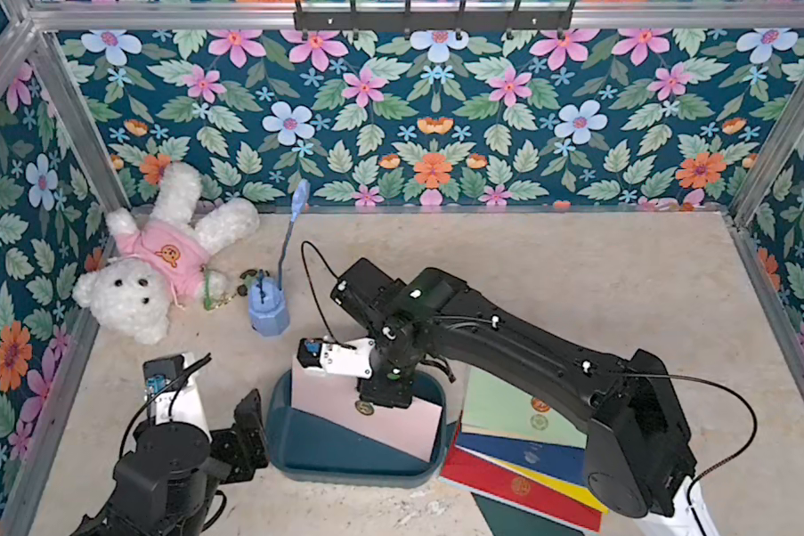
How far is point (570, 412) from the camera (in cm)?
57.4
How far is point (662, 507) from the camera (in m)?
0.57
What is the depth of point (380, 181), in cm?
121.3
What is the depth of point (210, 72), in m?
1.04
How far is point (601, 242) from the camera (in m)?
1.19
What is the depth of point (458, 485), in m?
0.90
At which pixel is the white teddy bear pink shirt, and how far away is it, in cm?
(160, 264), 104.2 cm
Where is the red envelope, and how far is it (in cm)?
(466, 469), 91.6 cm
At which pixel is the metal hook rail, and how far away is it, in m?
(460, 20), 0.932 m
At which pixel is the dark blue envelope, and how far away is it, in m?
(572, 462), 0.912 m
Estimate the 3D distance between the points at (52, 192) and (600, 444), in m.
0.93
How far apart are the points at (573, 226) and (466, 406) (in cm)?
43.9
